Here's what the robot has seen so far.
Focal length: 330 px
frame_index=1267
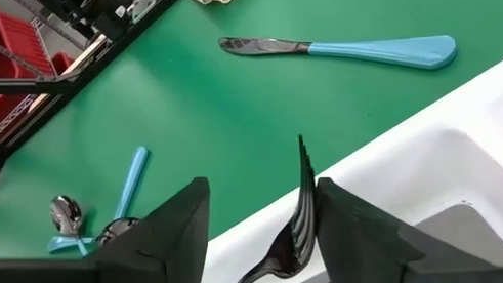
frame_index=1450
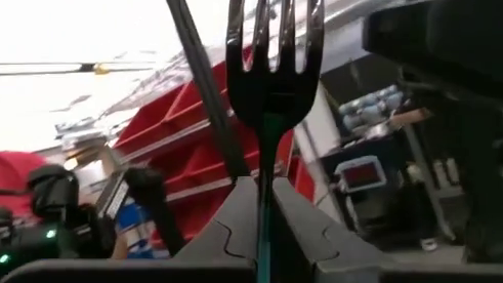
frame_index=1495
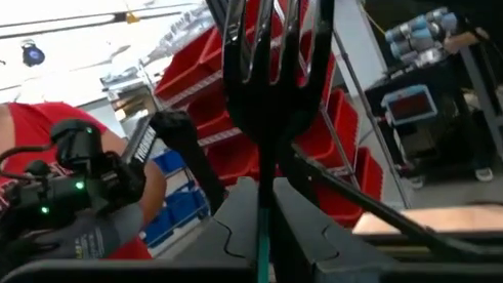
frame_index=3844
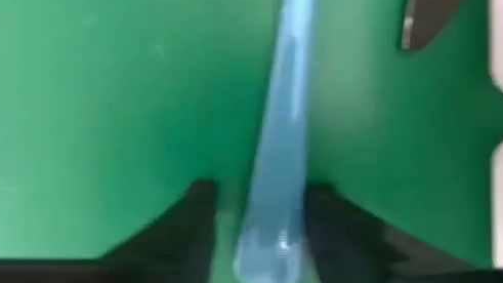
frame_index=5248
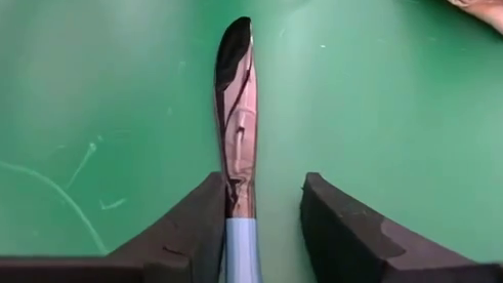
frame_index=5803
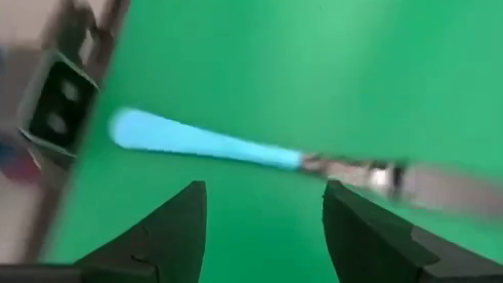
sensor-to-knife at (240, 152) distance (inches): 6.9
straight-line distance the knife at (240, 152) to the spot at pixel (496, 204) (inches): 5.0
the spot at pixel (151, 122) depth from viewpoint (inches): 7.3
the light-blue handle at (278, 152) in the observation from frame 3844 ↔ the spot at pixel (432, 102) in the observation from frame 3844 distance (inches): 1.8
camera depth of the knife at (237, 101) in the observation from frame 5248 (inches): 4.5
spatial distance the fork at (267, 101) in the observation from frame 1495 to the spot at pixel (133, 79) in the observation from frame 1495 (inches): 143.9
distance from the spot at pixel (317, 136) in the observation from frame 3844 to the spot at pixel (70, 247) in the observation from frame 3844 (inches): 3.4
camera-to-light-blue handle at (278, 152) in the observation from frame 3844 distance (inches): 3.6
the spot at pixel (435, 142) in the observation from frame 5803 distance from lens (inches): 6.9
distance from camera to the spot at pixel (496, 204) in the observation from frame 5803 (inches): 6.6
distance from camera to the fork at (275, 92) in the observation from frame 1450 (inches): 3.8
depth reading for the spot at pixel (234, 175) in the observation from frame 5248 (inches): 4.0
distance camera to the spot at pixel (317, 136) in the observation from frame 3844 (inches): 3.9
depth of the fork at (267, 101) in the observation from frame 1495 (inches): 3.7
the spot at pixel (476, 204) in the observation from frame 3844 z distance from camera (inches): 4.1
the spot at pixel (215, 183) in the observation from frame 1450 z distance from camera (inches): 78.8
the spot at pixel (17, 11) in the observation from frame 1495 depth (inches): 101.5
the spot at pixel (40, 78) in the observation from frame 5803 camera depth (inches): 5.8
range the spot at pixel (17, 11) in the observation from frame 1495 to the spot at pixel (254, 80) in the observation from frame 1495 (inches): 131.5
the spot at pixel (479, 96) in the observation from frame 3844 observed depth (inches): 3.8
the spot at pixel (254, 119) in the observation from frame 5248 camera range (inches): 4.4
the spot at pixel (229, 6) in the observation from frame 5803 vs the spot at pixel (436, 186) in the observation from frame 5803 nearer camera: spot at pixel (436, 186) in the observation from frame 5803
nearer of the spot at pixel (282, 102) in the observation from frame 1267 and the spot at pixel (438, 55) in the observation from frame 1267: spot at pixel (438, 55) in the observation from frame 1267
